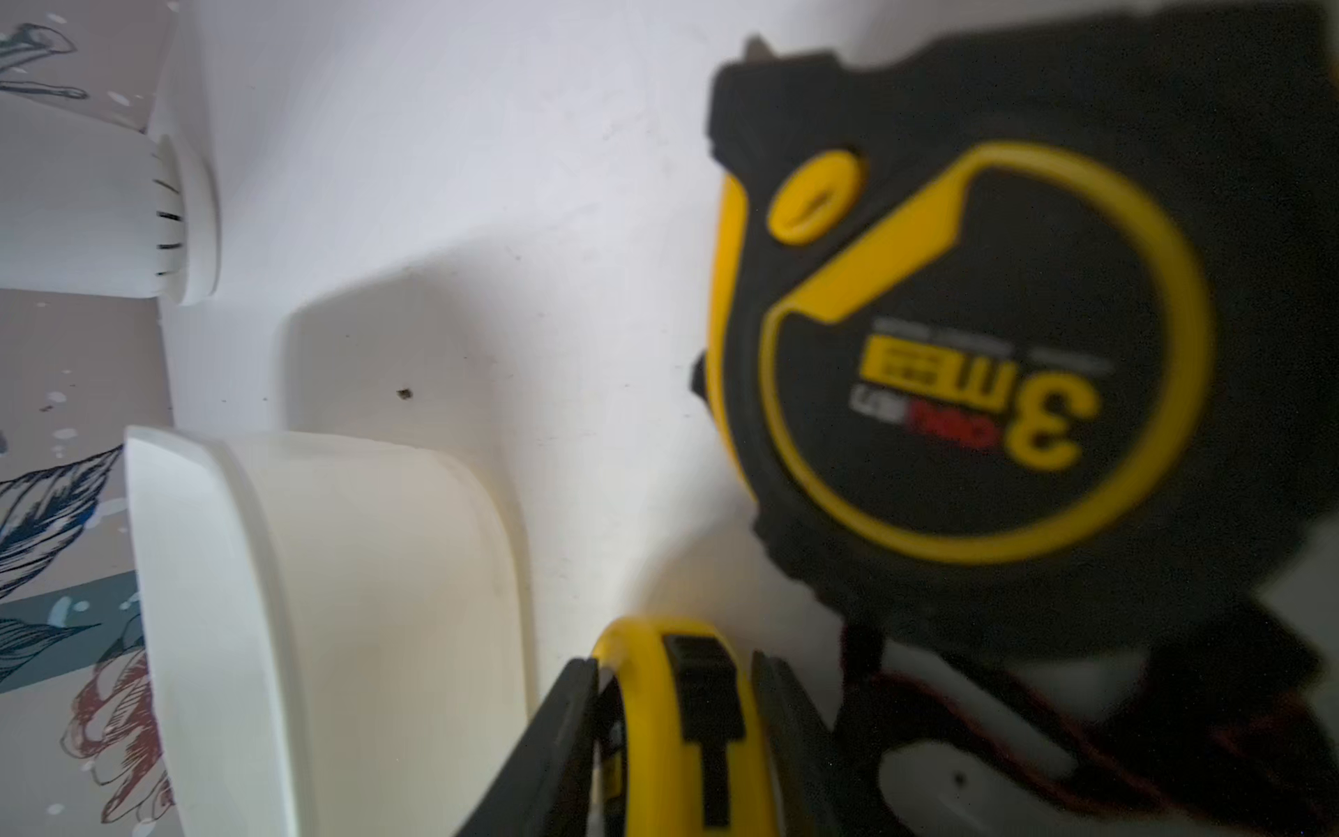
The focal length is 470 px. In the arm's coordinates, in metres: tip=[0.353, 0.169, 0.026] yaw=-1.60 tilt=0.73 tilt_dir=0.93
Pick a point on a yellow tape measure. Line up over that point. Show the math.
Yellow tape measure: at (681, 725)
Going straight down, the gripper lands at: (675, 681)
Error right in the image ≈ 0.009 m
Error up in the image ≈ 0.001 m
Image right, in the arm's axes = (cos(yaw), sin(yaw)) = (cos(-1.60), sin(-1.60)) = (-0.029, -1.000)
Image up, in the arm's axes = (-sin(yaw), cos(yaw)) = (1.000, -0.029)
Move = error right * image right + error up * image up = 0.009 * (-0.029, -1.000) + 0.001 * (1.000, -0.029) = (0.001, -0.009) m
New position = tip + move = (0.353, 0.169) + (0.001, -0.009) = (0.354, 0.160) m
Distance to move = sqrt(0.001^2 + (-0.009)^2) = 0.009 m
Already lined up (within 0.02 m)? 0.009 < 0.02, so yes
